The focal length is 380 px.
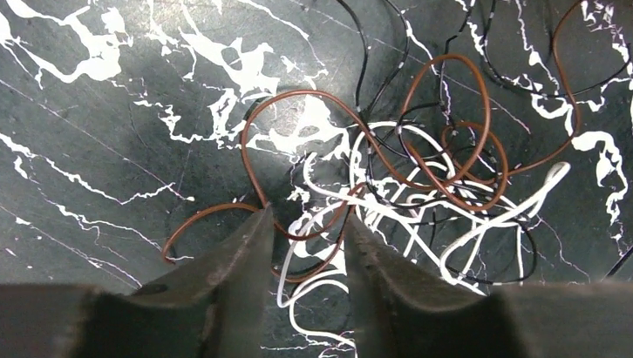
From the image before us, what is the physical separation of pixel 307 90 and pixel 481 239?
0.435 ft

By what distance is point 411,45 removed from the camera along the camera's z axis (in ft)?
0.550

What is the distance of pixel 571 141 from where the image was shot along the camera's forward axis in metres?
0.220

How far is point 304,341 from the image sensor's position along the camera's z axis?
0.193m

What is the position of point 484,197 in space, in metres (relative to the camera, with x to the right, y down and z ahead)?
(0.091, 0.010, 0.205)

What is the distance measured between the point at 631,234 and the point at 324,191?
24.1 centimetres

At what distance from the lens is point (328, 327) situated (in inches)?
7.70

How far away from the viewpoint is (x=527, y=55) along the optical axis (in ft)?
0.628

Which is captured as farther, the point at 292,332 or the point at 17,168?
the point at 292,332

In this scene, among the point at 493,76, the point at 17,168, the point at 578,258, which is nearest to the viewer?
the point at 17,168

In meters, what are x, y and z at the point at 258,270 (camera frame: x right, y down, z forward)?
(-0.019, 0.029, 0.121)

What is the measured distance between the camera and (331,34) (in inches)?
6.07

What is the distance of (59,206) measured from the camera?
13.7 centimetres

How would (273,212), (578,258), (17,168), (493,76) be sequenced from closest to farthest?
(17,168) → (273,212) → (493,76) → (578,258)

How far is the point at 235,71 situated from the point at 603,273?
0.938 ft

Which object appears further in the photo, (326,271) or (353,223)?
(326,271)

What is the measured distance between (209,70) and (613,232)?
0.922ft

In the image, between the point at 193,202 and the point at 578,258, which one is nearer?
the point at 193,202

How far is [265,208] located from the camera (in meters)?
0.150

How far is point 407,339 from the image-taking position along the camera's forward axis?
0.183 ft

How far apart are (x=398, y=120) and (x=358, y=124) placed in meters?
0.022

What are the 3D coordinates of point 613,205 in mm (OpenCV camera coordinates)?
(197, 17, 250)
